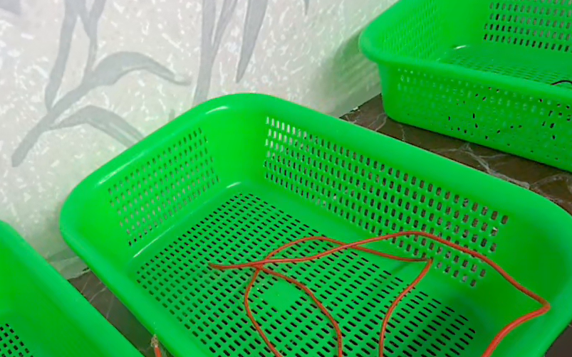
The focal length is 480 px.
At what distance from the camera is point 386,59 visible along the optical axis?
0.577 metres

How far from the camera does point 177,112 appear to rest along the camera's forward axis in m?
0.556

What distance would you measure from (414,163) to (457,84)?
0.152 metres

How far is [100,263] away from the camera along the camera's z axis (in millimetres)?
361

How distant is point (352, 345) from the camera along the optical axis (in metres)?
0.409

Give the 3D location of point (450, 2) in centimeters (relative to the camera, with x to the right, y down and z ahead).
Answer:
(20.3, -21.1, 73.7)

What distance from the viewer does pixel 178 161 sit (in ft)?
1.701

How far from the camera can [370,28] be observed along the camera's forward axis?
0.635 m

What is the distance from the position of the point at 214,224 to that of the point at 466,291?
0.245 m

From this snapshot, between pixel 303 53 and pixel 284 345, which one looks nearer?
pixel 284 345

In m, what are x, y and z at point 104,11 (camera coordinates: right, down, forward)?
(-0.177, -0.150, 0.455)

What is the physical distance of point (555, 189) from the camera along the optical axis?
1.807 feet

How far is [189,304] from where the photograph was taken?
1.457ft

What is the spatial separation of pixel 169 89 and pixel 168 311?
235 mm

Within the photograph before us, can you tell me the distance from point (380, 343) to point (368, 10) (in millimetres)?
446

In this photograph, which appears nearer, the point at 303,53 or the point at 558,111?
the point at 558,111

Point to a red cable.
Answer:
(332, 343)

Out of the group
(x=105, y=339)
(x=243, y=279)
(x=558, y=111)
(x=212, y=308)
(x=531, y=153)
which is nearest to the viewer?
(x=105, y=339)
